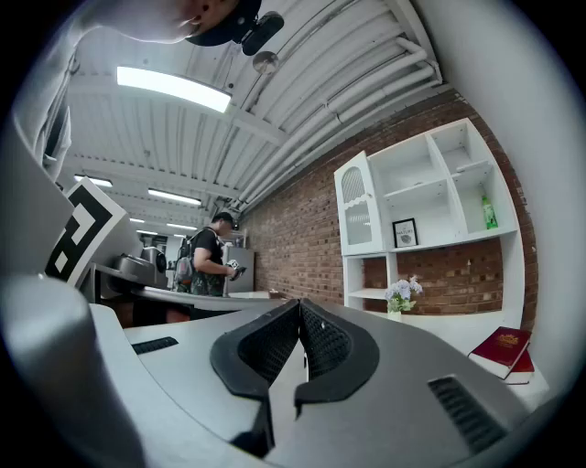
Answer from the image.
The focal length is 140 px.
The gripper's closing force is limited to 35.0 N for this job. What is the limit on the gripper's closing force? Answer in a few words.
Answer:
35.0 N
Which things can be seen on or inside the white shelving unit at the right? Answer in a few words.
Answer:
Picture frame, green bottle, flowers
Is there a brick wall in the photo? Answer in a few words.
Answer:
Yes, there is.
Tell me the distance from the camera to the spot at (354,207). In feet, please.
Answer:
2.8 feet
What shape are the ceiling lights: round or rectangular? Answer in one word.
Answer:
Rectangular
How much distance separates the camera from the spot at pixel (328,109)? In feet, please.
Answer:
3.2 feet
Measure the spot at (354,207) to the spot at pixel (313,203), straight line. In feet, please.
Answer:
2.6 feet
